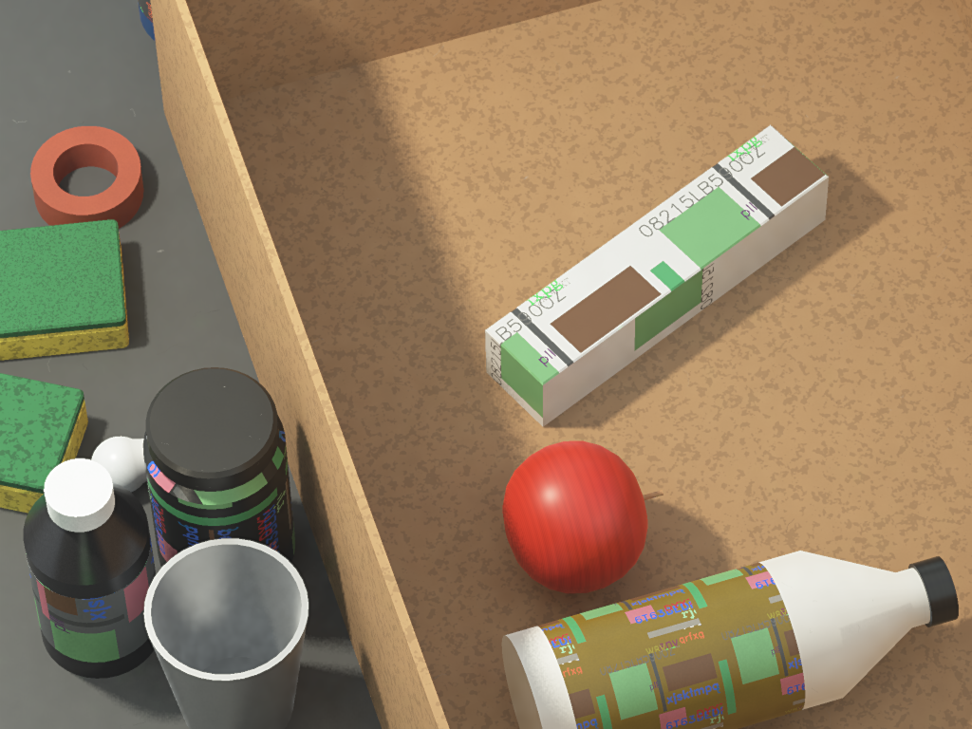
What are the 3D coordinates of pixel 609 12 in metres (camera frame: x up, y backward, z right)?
(0.177, -2.263, 0.062)

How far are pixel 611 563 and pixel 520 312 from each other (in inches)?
5.80

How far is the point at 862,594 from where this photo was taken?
6.575 ft

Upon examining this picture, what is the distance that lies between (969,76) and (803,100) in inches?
3.33

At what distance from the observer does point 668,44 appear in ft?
7.386

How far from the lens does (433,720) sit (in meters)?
1.857

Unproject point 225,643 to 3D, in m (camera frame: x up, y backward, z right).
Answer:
(-0.127, -2.049, -0.119)

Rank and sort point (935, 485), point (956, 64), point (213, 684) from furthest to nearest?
1. point (956, 64)
2. point (935, 485)
3. point (213, 684)

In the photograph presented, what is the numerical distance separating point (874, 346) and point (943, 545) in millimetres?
114

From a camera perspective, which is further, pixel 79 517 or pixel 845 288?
pixel 845 288

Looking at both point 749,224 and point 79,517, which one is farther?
point 749,224

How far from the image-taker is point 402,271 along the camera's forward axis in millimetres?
2177

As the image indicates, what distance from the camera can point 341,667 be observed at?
205.9cm

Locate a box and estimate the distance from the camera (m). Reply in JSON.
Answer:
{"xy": [656, 275], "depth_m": 2.128}

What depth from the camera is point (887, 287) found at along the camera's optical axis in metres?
2.168

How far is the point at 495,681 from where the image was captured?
6.727ft

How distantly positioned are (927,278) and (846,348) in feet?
0.190

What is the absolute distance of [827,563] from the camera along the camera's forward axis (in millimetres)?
2011
